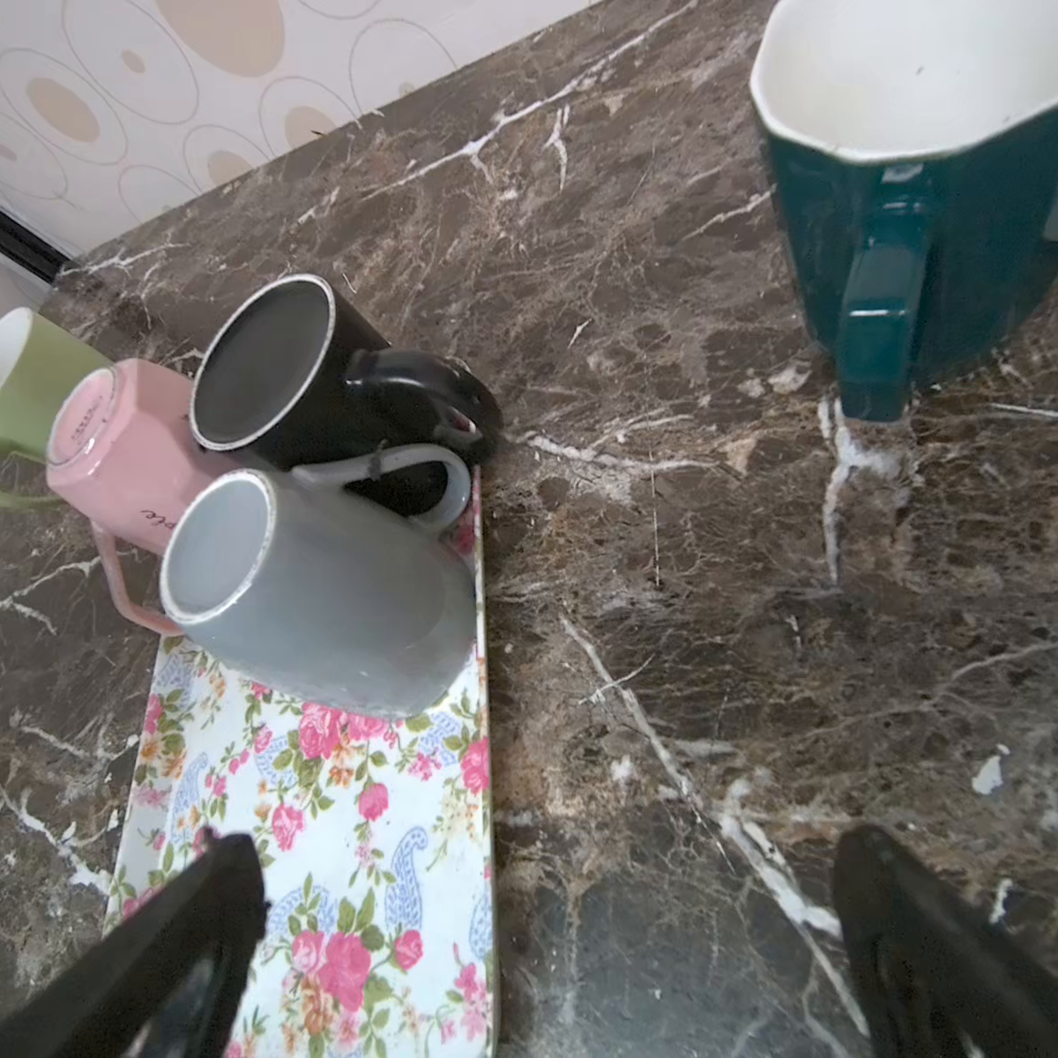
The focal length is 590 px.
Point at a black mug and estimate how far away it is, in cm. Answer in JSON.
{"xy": [309, 391], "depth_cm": 21.8}
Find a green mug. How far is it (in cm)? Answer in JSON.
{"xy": [26, 365], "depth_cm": 35.7}
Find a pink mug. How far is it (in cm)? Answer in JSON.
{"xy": [126, 460], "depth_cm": 24.6}
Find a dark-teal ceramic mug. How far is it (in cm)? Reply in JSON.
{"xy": [926, 115], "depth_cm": 18.1}
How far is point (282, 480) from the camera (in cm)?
20.2
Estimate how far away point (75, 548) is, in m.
0.452
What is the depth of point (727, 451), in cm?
24.5
